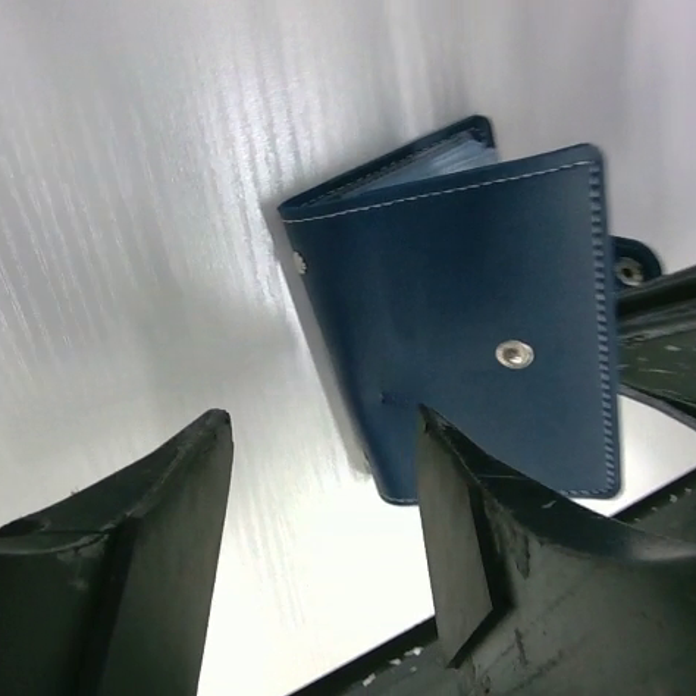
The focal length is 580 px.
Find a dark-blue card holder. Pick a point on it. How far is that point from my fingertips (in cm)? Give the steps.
Where the fingertips would meet: pixel (321, 423), depth ≈ 14.9 cm
Dark-blue card holder: pixel (458, 266), depth ≈ 14.9 cm
Forward = object depth - fingertip depth = 14.9 - 14.9 = 0.0 cm
Right of the fingertips ≈ 3.6 cm
Down from the fingertips ≈ -4.1 cm
Total distance = √(forward² + right² + down²) = √(0.0² + 3.6² + (-4.1)²) = 5.5 cm
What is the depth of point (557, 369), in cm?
15.4
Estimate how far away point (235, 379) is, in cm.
17.2
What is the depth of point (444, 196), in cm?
14.2
